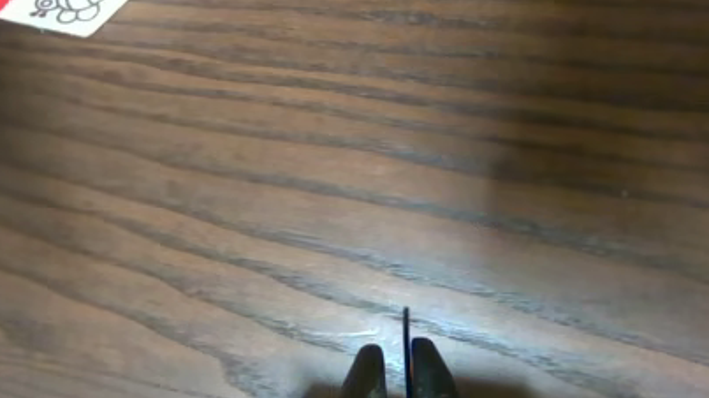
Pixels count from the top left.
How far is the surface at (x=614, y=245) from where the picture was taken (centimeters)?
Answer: about 12.8 cm
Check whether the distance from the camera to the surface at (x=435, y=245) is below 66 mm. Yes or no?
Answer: no
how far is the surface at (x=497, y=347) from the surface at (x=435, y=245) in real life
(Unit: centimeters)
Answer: about 2.9 cm
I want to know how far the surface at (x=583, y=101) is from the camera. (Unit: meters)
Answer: about 0.128 m
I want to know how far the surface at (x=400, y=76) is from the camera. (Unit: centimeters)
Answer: about 14.0 cm
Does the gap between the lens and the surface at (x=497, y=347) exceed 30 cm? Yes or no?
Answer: no
